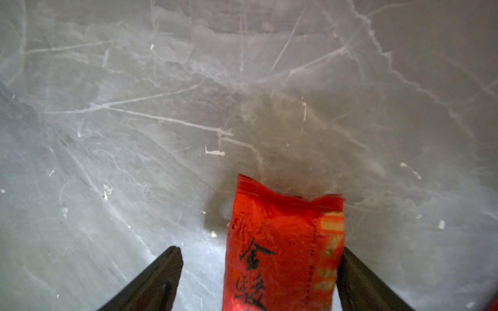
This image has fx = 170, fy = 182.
Query: Which direction, up or down in its own view, must the hand go to point right at the red bag at column 286, row 232?
Result: up
Query: Is the red bag at column 286, row 232 on the gripper's right or left side?
Result: right
Query: Give me the depth of the red bag at column 286, row 232. Use mm.
Result: 82 millimeters
